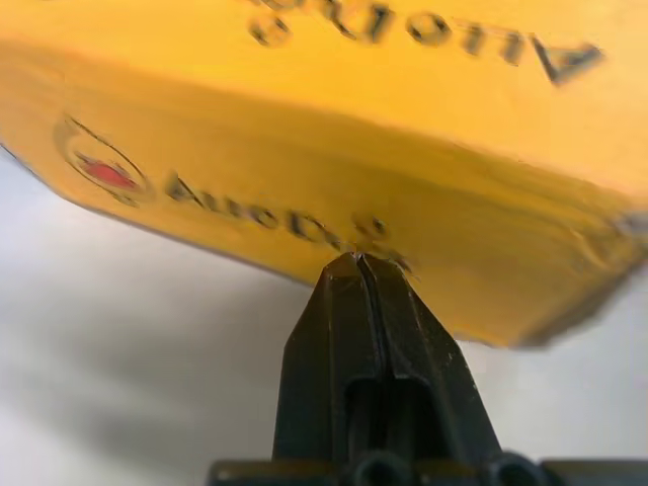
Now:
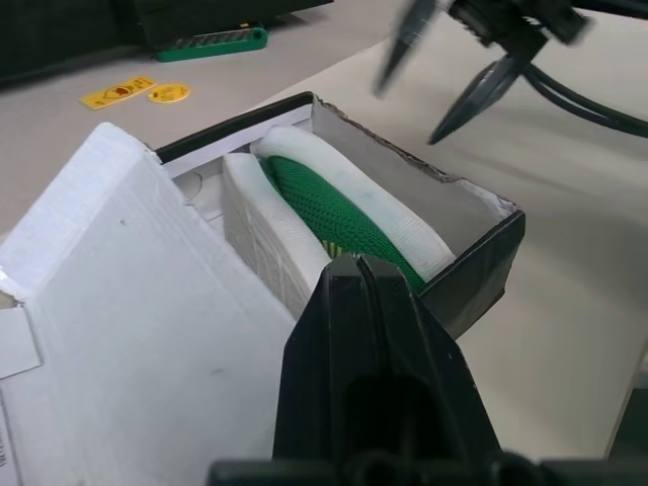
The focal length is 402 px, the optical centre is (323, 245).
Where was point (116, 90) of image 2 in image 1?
out of view
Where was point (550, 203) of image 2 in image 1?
out of view
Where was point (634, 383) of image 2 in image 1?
out of view
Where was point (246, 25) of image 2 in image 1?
out of view
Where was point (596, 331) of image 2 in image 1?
out of view
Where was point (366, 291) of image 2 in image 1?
on the gripper
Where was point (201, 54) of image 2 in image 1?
out of view
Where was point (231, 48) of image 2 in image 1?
out of view
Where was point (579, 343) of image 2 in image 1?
out of view
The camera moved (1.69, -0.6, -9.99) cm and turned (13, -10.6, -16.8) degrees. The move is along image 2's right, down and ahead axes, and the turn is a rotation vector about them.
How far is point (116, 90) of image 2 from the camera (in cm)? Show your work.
In image 1: out of view, so can't triangulate
Depth: about 42.0 cm
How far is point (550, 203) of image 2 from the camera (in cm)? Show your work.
In image 1: out of view, so can't triangulate
Depth: about 29.1 cm
